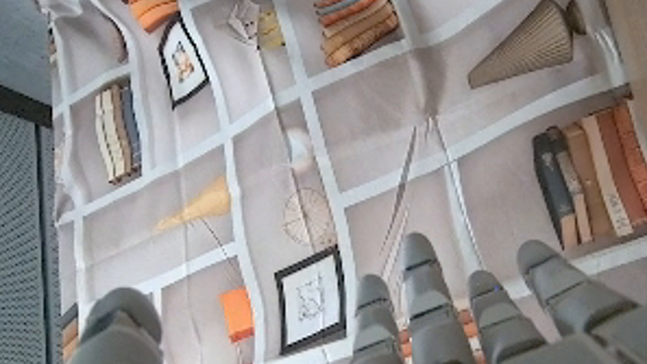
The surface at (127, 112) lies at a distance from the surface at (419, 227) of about 21.1 inches.
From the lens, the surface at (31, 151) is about 65.0 inches away.
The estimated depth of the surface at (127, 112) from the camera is 33.4 inches.
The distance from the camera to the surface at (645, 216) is 18.7 inches.
